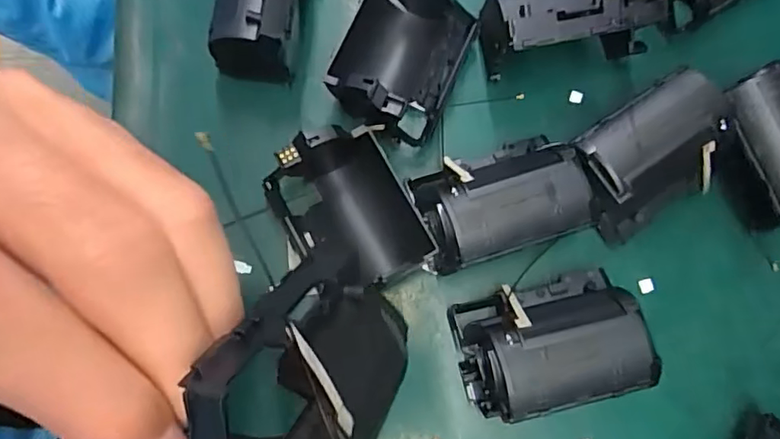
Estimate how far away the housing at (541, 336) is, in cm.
22.9
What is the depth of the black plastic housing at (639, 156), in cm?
24.6
